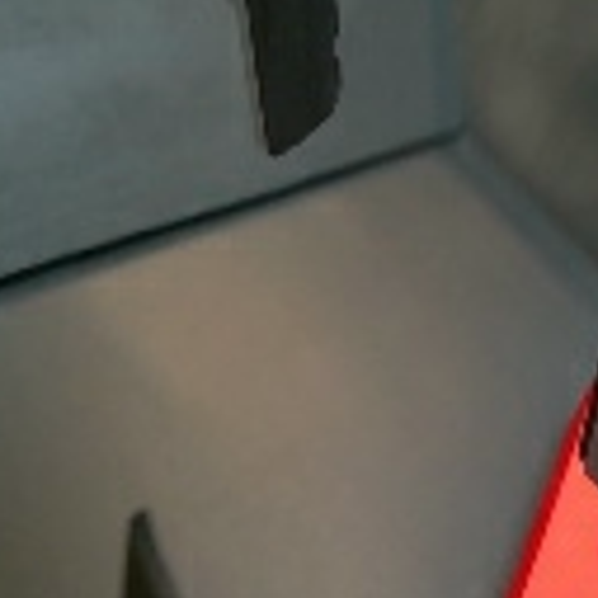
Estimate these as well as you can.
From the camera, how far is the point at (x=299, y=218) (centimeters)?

about 48.9 centimeters

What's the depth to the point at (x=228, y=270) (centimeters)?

about 44.1 centimeters

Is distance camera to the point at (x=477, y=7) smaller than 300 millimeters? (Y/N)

N

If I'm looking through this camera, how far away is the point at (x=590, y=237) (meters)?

about 0.549 meters

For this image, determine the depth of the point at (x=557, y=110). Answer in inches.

about 22.1 inches

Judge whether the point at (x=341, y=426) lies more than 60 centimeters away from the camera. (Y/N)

N

